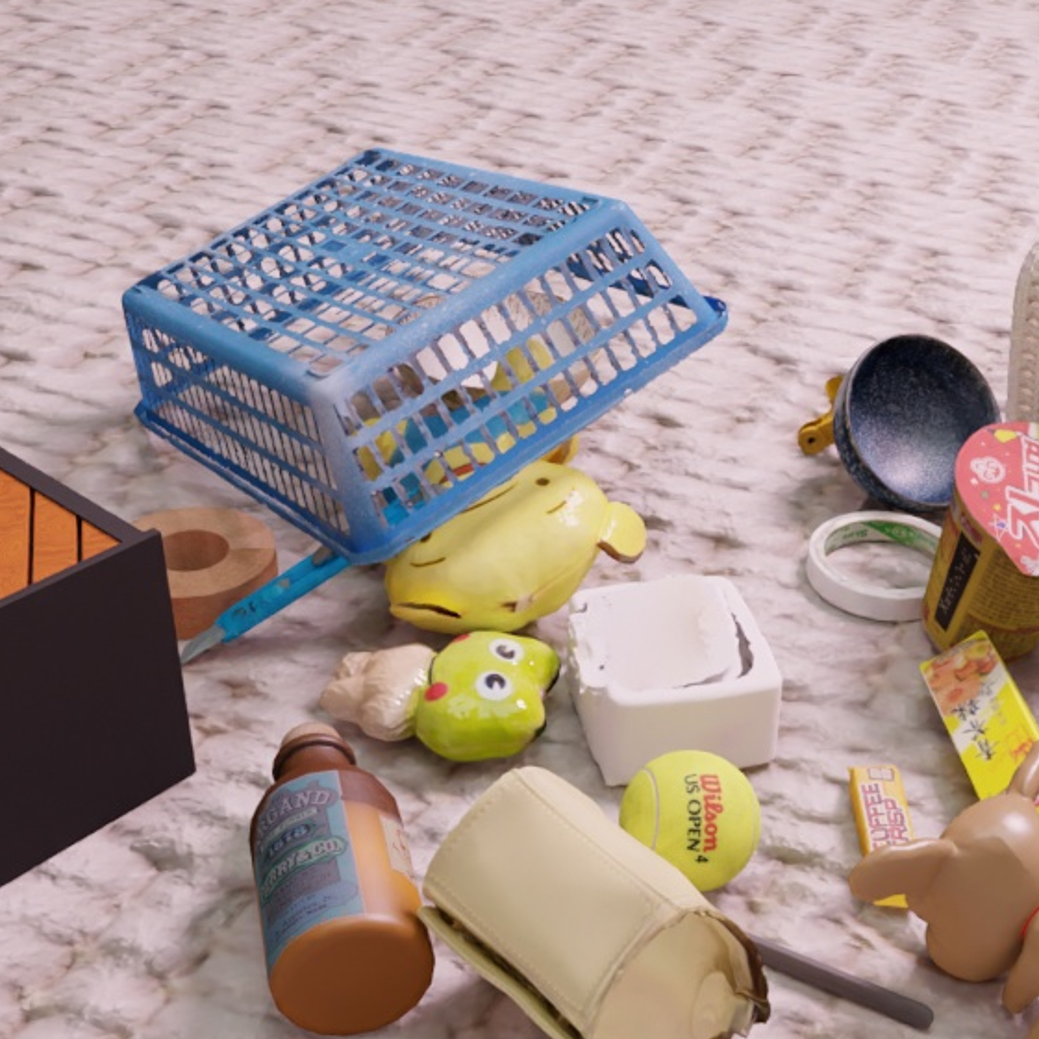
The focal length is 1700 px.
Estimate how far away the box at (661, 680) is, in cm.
86.6
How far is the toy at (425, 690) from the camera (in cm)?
86.6
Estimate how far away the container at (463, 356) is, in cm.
100.1
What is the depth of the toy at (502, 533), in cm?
96.9
